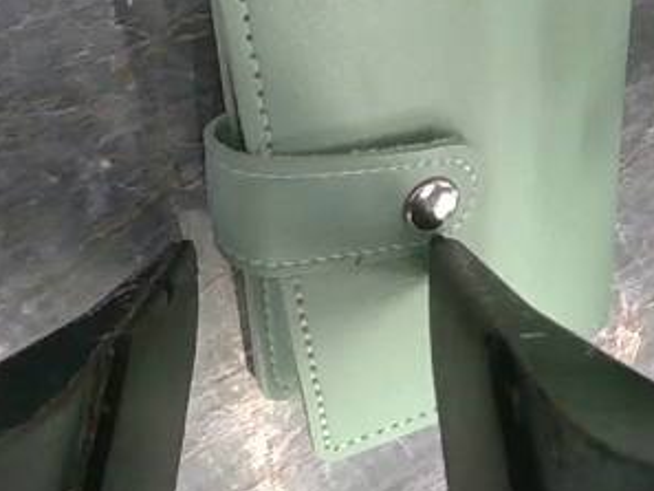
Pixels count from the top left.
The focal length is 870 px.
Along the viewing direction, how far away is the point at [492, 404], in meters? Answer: 0.10 m
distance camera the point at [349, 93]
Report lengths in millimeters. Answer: 129 mm
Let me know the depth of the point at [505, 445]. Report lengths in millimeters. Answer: 92 mm
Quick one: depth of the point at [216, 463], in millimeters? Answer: 181 mm
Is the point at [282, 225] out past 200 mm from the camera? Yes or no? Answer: no
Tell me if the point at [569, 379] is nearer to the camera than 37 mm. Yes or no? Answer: no
